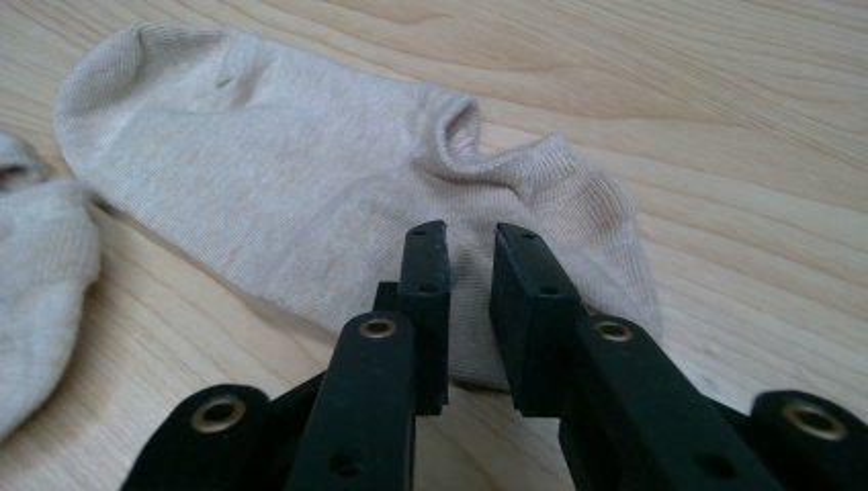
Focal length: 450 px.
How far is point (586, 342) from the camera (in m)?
0.06
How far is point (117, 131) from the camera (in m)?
0.12
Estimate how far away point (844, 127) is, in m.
0.14
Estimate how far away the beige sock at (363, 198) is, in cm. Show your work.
Real size ≈ 16.3 cm
Opposite edges: (65, 84), (658, 311)
Apparent size = √((658 − 65)² + (311 − 84)²) = 635 px
Distance = focal length × real size ÷ apparent size = 450 × 16.3 ÷ 635 = 11.6 cm
